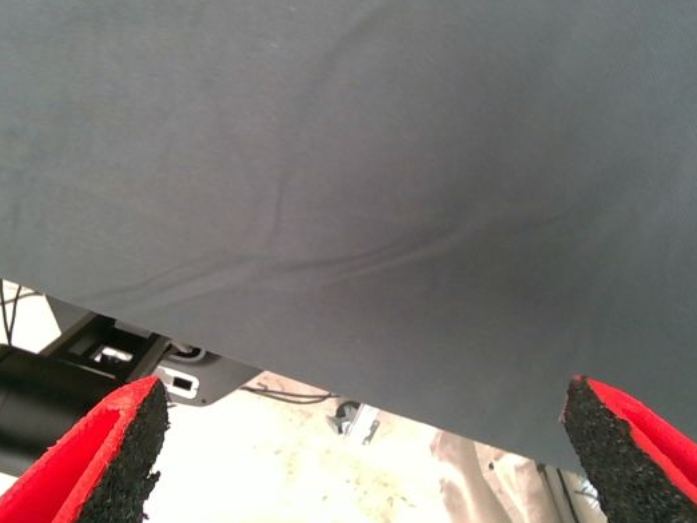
[request] Looking at this photo, what's the depth of pixel (537, 320), in cm? Number only.
[reply] 25.8
[request] Looking at this photo, what's the depth of pixel (307, 16), in cm? Number only.
[reply] 19.7
[request] Looking at this photo, what's the depth of pixel (434, 54), in cm? Number only.
[reply] 20.3
[request] Looking at this photo, what's the depth of pixel (87, 178), in cm? Number only.
[reply] 22.9
[request] Looking at this photo, what's the depth of pixel (565, 320), in cm? Number only.
[reply] 25.8
[request] Looking at this photo, what's the depth of pixel (199, 92), in cm? Number only.
[reply] 21.1
[request] Where along the depth axis is pixel (15, 23), counting from the camera, in cm? Number only.
[reply] 19.8
